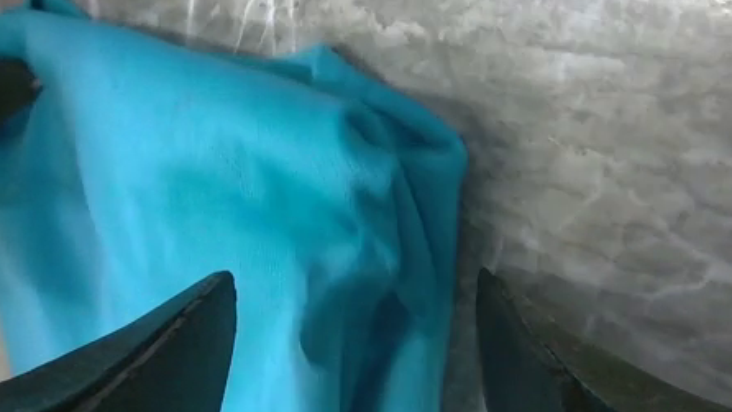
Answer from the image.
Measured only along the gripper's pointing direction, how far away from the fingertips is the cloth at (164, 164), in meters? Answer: 0.041m
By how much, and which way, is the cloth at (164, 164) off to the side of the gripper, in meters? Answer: 0.054m left
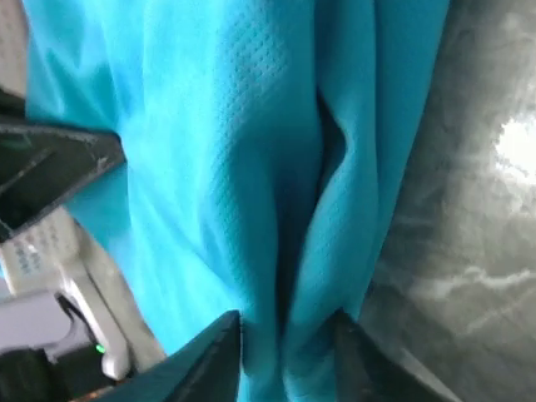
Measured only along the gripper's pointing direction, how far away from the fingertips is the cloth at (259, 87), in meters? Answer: 0.011m
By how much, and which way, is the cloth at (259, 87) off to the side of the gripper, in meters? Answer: 0.004m left
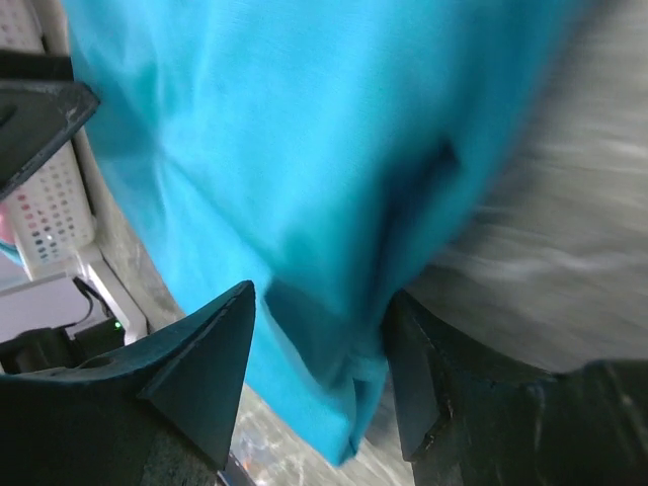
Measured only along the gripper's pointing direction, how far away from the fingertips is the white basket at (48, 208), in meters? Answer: 0.228m
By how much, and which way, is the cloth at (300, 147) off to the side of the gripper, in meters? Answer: 0.004m left
